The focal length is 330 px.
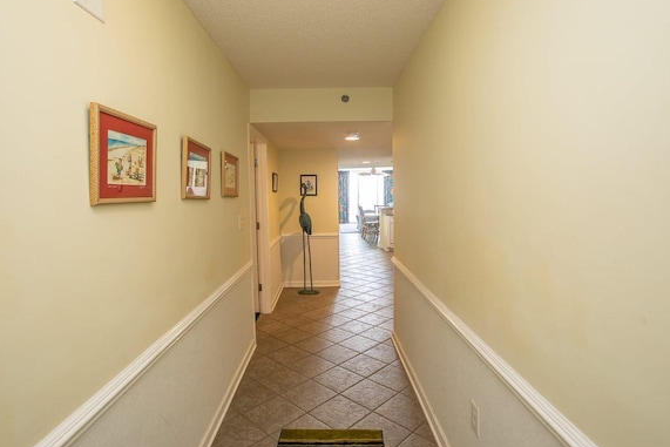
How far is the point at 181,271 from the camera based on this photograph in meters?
1.59

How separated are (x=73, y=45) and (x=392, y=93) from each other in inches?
100

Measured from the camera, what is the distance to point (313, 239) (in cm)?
524

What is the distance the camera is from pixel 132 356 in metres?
1.19

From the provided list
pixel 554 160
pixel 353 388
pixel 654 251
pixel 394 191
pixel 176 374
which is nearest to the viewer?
pixel 654 251

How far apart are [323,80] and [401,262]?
169 cm

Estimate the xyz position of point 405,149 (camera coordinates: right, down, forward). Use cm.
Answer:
(55, -58, 260)

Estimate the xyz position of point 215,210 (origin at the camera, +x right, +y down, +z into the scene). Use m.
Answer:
(-0.76, -0.08, 2.11)

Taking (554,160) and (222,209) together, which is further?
(222,209)

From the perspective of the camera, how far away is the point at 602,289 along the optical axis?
2.50 ft

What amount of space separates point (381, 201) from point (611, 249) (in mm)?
13597

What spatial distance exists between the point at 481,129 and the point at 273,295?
370cm

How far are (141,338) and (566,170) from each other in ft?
4.87

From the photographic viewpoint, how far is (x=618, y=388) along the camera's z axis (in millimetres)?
733

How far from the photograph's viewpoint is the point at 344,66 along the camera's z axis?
2474 mm

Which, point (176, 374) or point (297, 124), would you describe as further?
point (297, 124)

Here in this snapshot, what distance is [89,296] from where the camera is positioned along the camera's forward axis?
0.98m

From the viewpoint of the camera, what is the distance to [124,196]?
1.13 m

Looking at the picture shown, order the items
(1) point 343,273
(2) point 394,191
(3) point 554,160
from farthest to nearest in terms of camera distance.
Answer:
(1) point 343,273, (2) point 394,191, (3) point 554,160

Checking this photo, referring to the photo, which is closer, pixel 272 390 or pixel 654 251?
pixel 654 251

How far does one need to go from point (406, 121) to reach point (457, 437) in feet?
6.63

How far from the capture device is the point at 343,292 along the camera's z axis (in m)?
4.94

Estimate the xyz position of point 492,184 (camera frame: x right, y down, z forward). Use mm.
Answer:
(591, -147, 1249)
